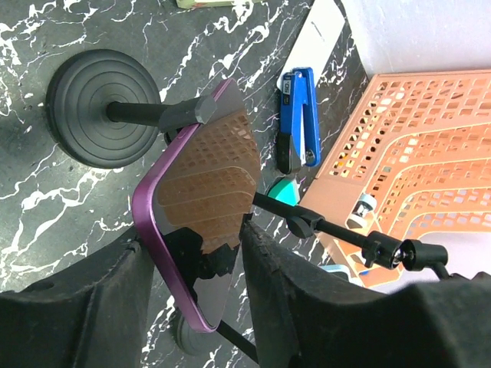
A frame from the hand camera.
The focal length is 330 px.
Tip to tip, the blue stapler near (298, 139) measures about 14 cm.
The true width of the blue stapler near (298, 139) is 6 cm.
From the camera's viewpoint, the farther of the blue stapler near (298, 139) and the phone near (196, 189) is the blue stapler.
